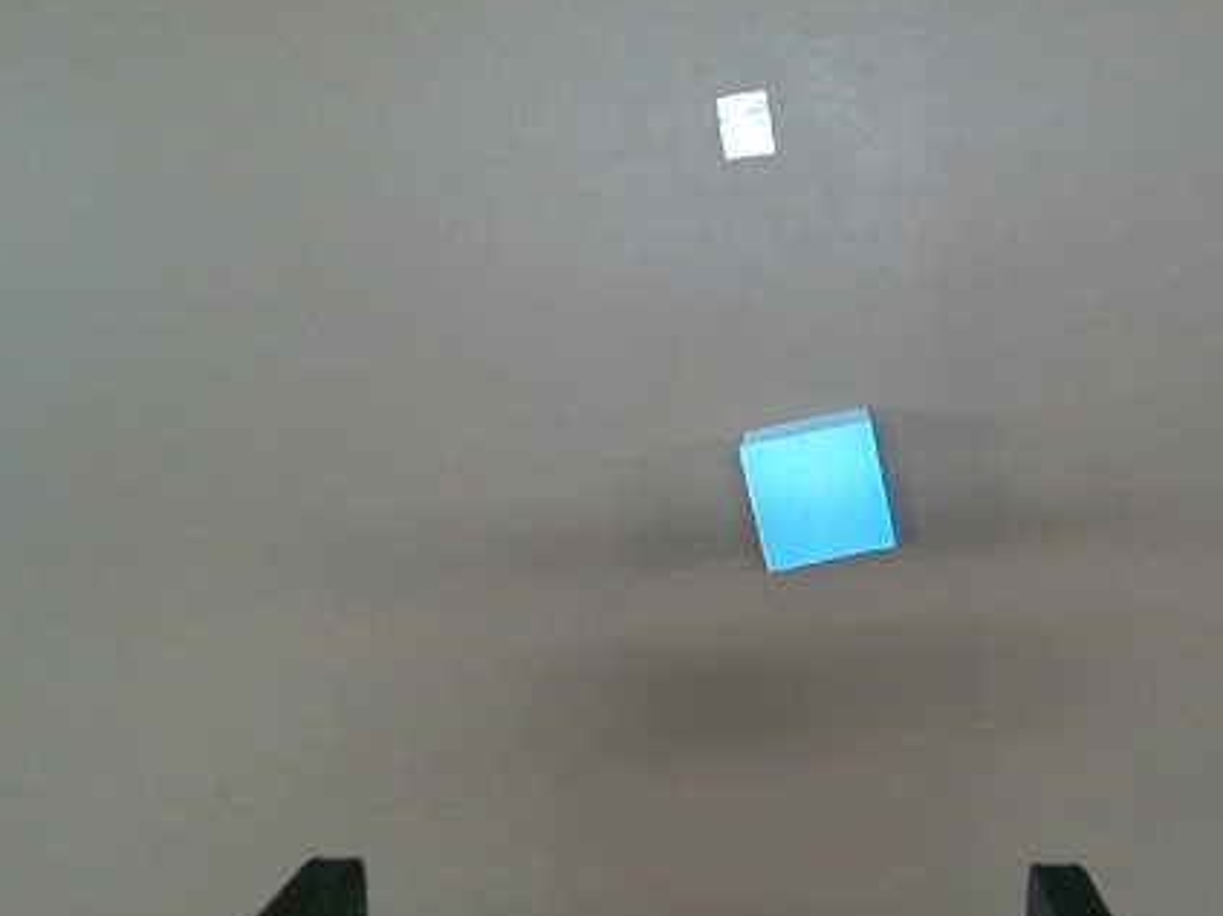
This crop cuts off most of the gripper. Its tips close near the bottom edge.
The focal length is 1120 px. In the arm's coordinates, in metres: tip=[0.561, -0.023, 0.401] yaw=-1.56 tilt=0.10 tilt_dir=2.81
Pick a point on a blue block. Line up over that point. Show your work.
Blue block: at (810, 472)
Spot straight below the gripper: (777, 449)
Error right in the image ≈ 0.016 m
Error up in the image ≈ -0.012 m
Image right, in the arm's axes = (cos(yaw), sin(yaw)) = (cos(-1.56), sin(-1.56)) = (0.011, -1.000)
Image up, in the arm's axes = (-sin(yaw), cos(yaw)) = (1.000, 0.011)
Move = error right × image right + error up × image up = 0.016 × (0.011, -1.000) + (-0.012) × (1.000, 0.011) = (-0.012, -0.016) m
Target = tip + move = (0.561, -0.023) + (-0.012, -0.016) = (0.549, -0.039) m
Length of the move = √((-0.012)² + (-0.016)²) = 0.02000 m
Lined up before moving (within 0.02 m)? 0.02000 ≥ 0.02, so no
